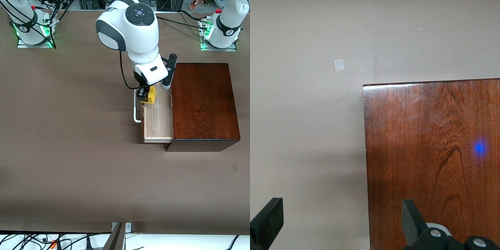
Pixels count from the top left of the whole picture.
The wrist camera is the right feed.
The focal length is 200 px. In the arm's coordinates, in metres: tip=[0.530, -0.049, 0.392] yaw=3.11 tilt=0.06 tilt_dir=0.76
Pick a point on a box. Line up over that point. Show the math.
Box: pixel (437, 156)
Going straight down, the gripper lands at: (358, 131)
Error right in the picture ~ 0.144 m
Error up in the picture ~ -0.014 m
Picture right, in the arm's axes = (cos(yaw), sin(yaw)) = (cos(3.11), sin(3.11)) = (-1.000, 0.032)
Picture up, in the arm's axes = (-sin(yaw), cos(yaw)) = (-0.032, -1.000)
Move = error right * picture right + error up * picture up = 0.144 * (-1.000, 0.032) + (-0.014) * (-0.032, -1.000) = (-0.144, 0.019) m
Goal = tip + move = (0.530, -0.049) + (-0.144, 0.019) = (0.386, -0.030) m
Distance to move = sqrt((-0.144)**2 + 0.019**2) = 0.145 m
Lined up before the move (within 0.02 m)? 0.145 >= 0.02, so no
